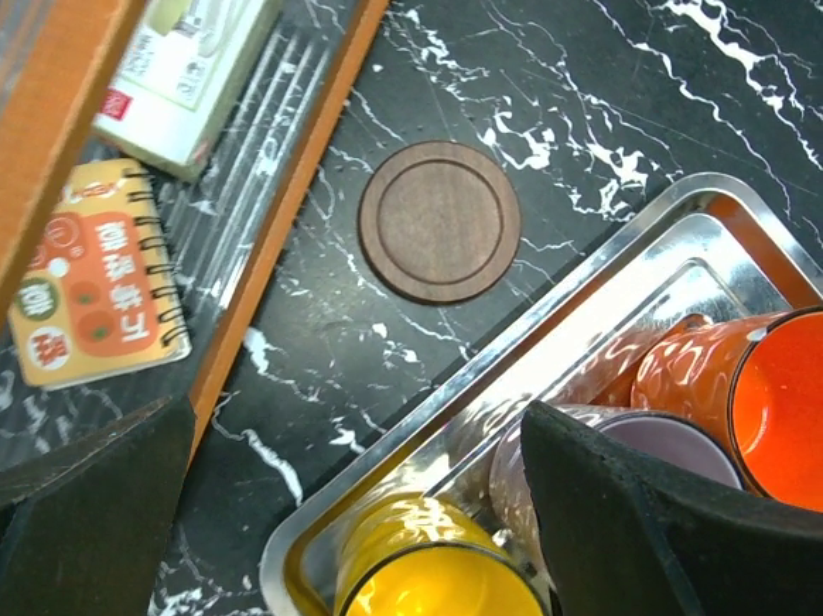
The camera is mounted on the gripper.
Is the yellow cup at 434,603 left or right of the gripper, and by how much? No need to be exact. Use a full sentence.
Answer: Seen from the wrist camera, the yellow cup at 434,603 is offset from the fingertips by 4 centimeters right.
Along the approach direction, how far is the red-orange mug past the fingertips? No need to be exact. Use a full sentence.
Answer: Counting only the direction the gripper points, the red-orange mug is ahead of the jaw tips by 9 centimeters.
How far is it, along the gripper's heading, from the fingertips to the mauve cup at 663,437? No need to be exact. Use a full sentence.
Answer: Looking down the gripper's axis, the fingertips are behind the mauve cup at 663,437 by 4 centimeters.
